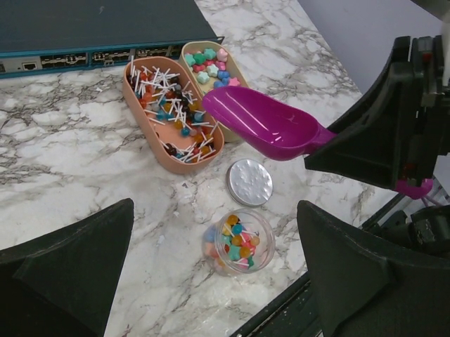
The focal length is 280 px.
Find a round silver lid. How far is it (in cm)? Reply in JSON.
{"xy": [249, 182], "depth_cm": 45.5}
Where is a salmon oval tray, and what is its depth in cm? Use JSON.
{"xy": [169, 163], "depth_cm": 39.0}
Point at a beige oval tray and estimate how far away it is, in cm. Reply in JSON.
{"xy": [187, 49], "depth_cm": 47.7}
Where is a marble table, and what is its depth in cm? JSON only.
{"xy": [63, 154], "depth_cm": 35.8}
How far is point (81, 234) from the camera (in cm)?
9.6
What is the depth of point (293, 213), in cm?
48.2
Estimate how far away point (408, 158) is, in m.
0.211
